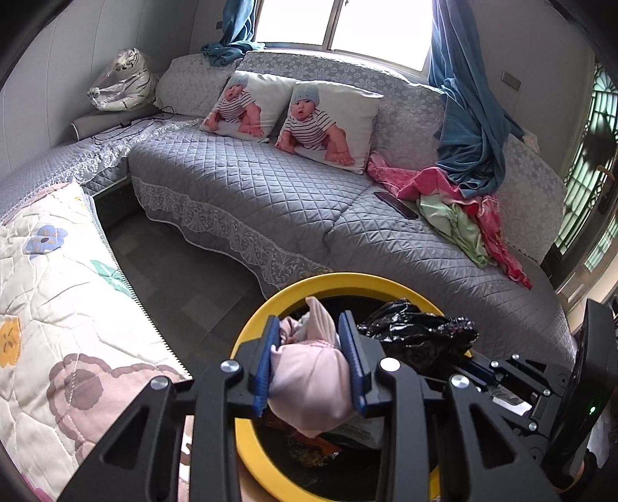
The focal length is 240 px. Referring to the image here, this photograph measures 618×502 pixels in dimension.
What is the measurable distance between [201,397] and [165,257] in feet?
3.33

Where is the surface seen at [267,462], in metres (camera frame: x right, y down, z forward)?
(-0.031, 0.146, 0.127)

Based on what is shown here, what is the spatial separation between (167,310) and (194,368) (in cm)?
24.9

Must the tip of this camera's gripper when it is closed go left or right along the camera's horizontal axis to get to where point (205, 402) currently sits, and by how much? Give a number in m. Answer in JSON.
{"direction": "left", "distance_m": 0.030}

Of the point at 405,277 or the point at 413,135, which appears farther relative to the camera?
the point at 413,135

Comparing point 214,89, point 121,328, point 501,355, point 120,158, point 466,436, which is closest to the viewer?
point 466,436

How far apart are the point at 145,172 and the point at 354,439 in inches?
41.53

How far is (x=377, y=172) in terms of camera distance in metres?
0.82

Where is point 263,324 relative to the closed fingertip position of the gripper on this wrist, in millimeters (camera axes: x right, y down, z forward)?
(-43, 22, 81)

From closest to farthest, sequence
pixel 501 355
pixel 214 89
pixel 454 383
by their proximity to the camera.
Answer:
1. pixel 454 383
2. pixel 501 355
3. pixel 214 89

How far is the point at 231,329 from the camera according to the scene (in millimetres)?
736

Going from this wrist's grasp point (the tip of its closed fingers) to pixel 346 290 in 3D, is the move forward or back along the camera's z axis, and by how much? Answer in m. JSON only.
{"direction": "forward", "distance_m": 0.141}

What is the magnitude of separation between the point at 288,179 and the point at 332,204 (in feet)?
0.52

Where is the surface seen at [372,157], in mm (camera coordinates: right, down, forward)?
(258, -433, 881)

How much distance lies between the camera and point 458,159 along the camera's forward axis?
0.69 metres

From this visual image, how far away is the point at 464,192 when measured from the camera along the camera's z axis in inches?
24.16

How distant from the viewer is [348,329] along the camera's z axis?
0.10 m

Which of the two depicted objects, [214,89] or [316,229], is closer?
[316,229]

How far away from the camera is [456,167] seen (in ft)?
2.26

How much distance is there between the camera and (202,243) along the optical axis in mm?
739

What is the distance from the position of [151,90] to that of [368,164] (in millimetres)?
1706

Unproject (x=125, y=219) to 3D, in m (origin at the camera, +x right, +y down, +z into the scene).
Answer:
(-0.992, -0.232, 0.982)

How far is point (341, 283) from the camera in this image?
0.27 meters

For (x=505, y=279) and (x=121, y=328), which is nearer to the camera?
(x=121, y=328)

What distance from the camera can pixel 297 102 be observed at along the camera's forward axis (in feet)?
2.73

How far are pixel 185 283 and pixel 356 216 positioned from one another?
26.37 inches

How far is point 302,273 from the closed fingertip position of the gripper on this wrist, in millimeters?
455
